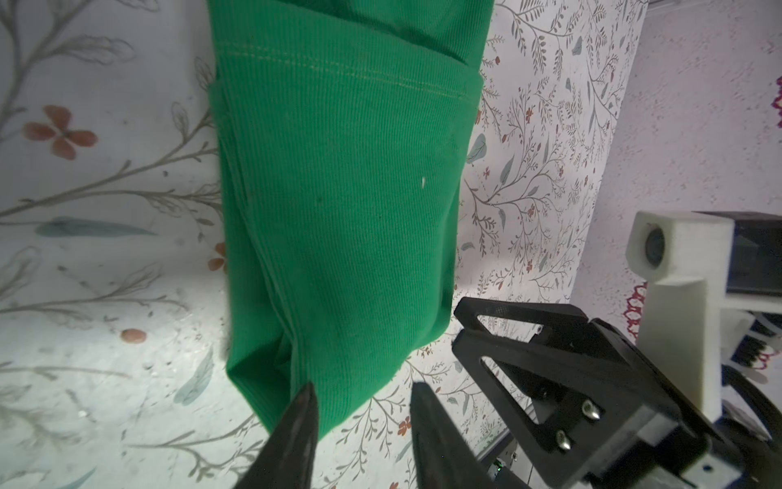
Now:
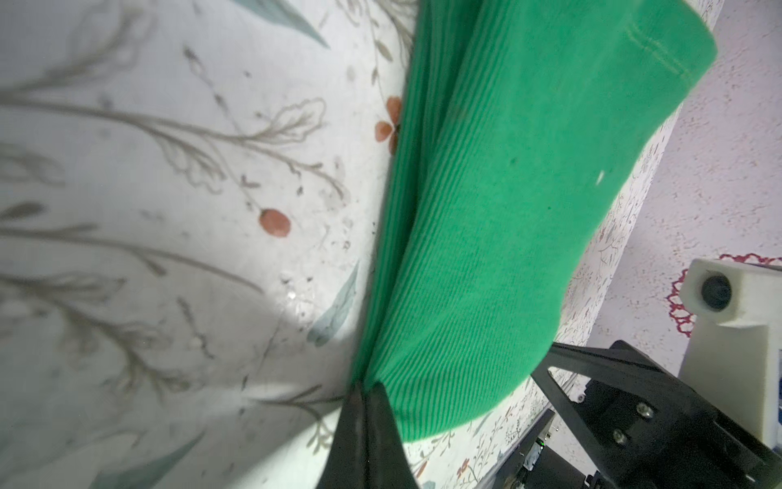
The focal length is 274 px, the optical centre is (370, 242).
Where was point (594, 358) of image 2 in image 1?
moved
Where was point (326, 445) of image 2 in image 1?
[209, 474]
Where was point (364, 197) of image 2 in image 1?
[208, 304]
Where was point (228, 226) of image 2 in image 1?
[98, 344]
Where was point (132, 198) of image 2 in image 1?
[31, 343]
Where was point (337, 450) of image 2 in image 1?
on the gripper
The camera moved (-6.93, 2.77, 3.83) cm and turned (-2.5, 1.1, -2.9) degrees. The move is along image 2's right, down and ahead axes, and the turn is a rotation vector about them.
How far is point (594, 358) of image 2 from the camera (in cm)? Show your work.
Match in image 1: it moved, so can't triangulate
Depth ≈ 17.1 cm
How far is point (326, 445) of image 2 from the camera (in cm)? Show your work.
Match in image 1: (209, 474)
Lens distortion: small, but non-square pixels can throw off triangulation
Depth ≈ 9.5 cm
